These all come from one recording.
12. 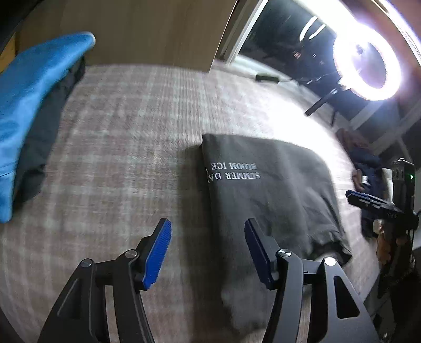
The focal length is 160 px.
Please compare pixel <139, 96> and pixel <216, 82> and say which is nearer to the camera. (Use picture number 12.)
pixel <139, 96>

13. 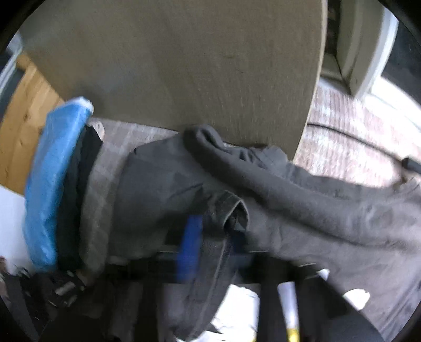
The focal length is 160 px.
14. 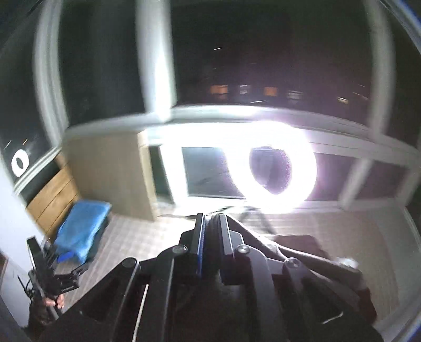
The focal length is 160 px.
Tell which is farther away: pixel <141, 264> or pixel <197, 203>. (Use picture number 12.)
pixel <197, 203>

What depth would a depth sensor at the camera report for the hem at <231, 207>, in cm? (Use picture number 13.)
12.1 cm

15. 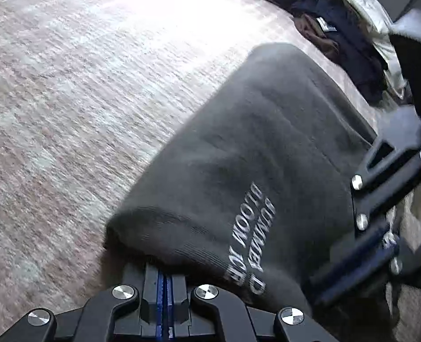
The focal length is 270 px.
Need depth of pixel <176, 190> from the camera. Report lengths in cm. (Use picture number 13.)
15.3 cm

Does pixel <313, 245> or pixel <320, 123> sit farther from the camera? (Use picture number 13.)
pixel <320, 123>

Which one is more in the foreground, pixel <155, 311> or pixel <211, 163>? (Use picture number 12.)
pixel <155, 311>

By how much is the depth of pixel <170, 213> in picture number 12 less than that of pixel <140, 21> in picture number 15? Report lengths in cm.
8.1 cm

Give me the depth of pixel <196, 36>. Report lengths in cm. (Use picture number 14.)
36.5 cm

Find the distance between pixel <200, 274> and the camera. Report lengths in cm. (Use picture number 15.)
9.2 cm

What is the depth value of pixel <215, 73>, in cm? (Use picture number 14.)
42.4 cm

